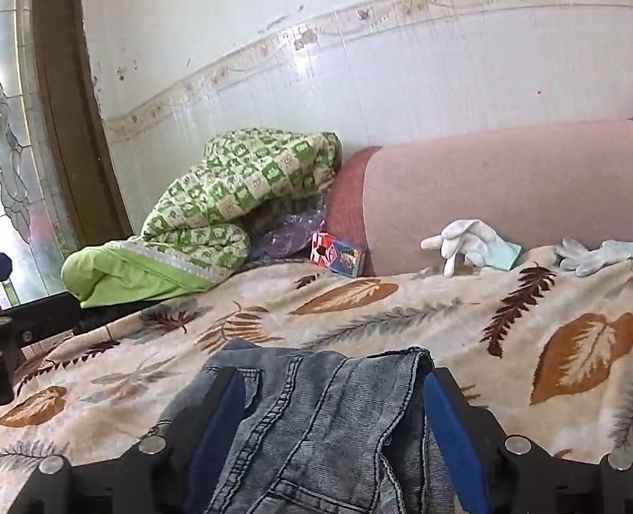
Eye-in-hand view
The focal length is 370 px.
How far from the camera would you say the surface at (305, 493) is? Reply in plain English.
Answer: The distance from the camera to the surface at (305, 493) is 19.7 cm.
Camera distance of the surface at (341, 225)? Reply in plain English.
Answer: The distance from the camera to the surface at (341, 225) comes out to 70.5 cm.
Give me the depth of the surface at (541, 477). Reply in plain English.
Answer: The surface at (541, 477) has a depth from the camera of 6.2 cm.
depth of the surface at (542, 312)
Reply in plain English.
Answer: The surface at (542, 312) is at a depth of 38.0 cm.
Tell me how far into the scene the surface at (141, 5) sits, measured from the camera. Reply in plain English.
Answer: The z-distance from the camera to the surface at (141, 5) is 99.4 cm.
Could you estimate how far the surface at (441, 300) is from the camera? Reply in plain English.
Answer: Along the camera's viewing axis, the surface at (441, 300) is 48.7 cm out.
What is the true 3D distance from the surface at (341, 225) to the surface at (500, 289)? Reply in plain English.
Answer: As the crow flies, the surface at (341, 225) to the surface at (500, 289) is 33.7 cm.
